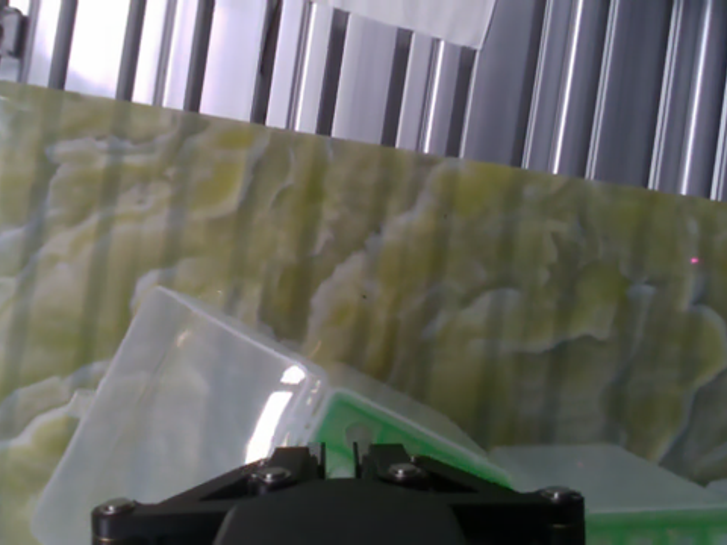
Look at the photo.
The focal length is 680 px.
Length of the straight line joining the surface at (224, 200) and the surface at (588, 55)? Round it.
24 cm

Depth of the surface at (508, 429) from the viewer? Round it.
42 cm

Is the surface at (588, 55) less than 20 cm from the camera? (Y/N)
N

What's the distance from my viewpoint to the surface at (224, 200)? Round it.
41 cm

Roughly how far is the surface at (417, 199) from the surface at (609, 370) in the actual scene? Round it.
16 cm

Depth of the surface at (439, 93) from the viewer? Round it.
42 cm

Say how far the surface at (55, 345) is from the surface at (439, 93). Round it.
27 cm

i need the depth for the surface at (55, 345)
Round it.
40 cm

